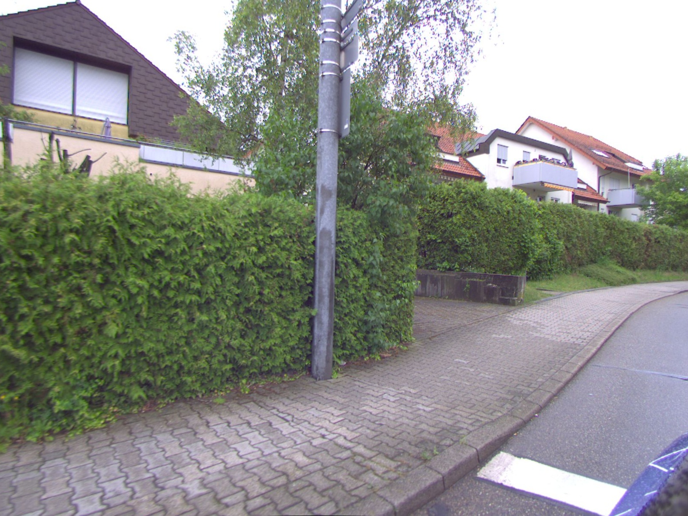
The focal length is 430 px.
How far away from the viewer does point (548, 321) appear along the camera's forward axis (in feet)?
30.3

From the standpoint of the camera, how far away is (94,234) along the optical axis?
3246mm

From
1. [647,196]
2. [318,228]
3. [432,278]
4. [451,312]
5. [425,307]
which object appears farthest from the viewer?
[647,196]

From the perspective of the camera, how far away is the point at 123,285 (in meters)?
3.47

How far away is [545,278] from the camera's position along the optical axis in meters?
18.2

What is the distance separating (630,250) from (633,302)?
12.8 meters

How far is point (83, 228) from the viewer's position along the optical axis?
10.6 feet

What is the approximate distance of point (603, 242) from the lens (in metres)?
23.0

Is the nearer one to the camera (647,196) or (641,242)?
(641,242)

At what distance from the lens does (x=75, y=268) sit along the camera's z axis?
321 cm

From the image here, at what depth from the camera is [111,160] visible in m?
12.1

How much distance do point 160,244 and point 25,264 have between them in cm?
98

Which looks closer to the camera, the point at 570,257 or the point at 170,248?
the point at 170,248

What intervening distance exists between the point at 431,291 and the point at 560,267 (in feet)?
27.6

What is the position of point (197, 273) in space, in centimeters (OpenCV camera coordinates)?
(-135, 14, 384)

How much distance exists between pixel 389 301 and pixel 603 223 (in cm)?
2098

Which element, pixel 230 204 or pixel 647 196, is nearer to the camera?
pixel 230 204

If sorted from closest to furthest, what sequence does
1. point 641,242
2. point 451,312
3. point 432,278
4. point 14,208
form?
point 14,208, point 451,312, point 432,278, point 641,242

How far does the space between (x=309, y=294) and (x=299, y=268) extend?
13.7 inches

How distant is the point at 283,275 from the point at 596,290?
1601cm

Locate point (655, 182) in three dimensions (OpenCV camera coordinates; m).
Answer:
(29.28, -6.92, 41.92)

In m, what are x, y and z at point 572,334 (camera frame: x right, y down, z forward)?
(4.08, 1.31, 7.92)

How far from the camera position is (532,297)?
12.7 meters
